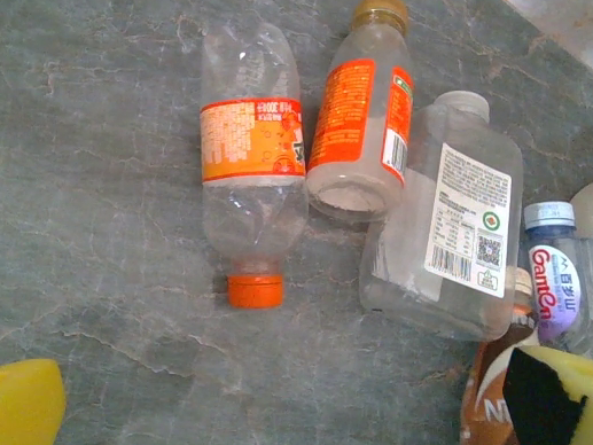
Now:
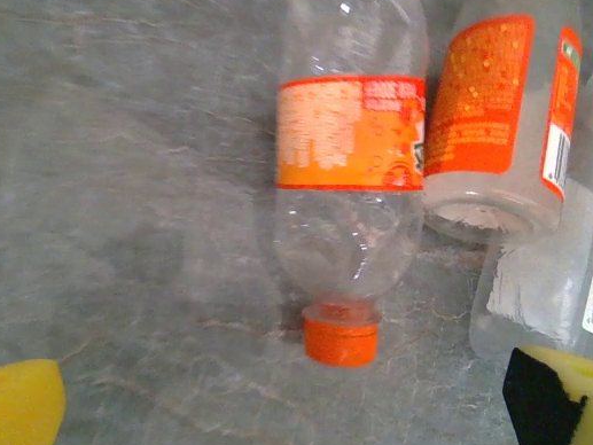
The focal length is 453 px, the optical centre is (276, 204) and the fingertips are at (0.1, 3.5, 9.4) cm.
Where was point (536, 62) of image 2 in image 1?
[376, 89]
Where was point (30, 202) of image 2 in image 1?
[14, 200]
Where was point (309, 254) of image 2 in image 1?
[226, 227]
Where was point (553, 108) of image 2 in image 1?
[389, 118]
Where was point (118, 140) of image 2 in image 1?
[81, 153]
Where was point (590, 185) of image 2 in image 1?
[424, 172]
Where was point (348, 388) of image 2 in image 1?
[266, 337]
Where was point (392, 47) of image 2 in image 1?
[274, 79]
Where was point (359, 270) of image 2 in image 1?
[261, 232]
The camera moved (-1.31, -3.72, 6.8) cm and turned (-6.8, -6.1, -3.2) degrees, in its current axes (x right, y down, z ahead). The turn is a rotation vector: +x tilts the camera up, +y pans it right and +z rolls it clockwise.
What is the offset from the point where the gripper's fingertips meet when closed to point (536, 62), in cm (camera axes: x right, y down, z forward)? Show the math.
Same point in image 1: (376, 89)
Lens distortion: small
Corrected for the turn = (376, 89) rotated by (6.8, 6.1, 3.2) degrees = (441, 33)
Shift in x = 441 - 536 = -95 px
Pixels from centre = 441 - 276 = 165 px
Depth = (focal length * move right - pixels from centre * move ahead) / shift = (453 * (-1.31) - 165 * 6.8) / (-95) = (-593.43 - 1122) / (-95) = -1715.43 / (-95) = 18.1 cm
Right of the camera: about 10.6 cm
Down from the camera: about -5.7 cm
Offset = (right, down, depth) - fingertips = (10.6, -5.7, 18.1) - (0.1, 3.5, 9.4) = (10.5, -9.2, 8.7) cm
Between the fingers? no
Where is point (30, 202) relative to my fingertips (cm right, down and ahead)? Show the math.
Same point in image 1: (14, 200)
Lens distortion: small
Corrected for the turn = (14, 200) rotated by (6.8, 6.1, 3.2) degrees = (75, 135)
Shift in y = 135 - 202 = -67 px
Pixels from centre = 135 - 204 = -69 px
Depth = (focal length * move down - pixels from centre * move ahead) / shift = (453 * (-3.72) - (-69) * 6.8) / (-67) = (-1685.16 - (-469.2)) / (-67) = -1215.96 / (-67) = 18.1 cm
Right of the camera = (x - centre x) * depth / focal length = (30 - 276) * 18.1 / 453 = -9.8 cm
Down from the camera = (y - centre y) * depth / focal length = (202 - 204) * 18.1 / 453 = -0.1 cm
Offset = (right, down, depth) - fingertips = (-9.8, -0.1, 18.1) - (0.1, 3.5, 9.4) = (-9.9, -3.6, 8.7) cm
Between the fingers? no
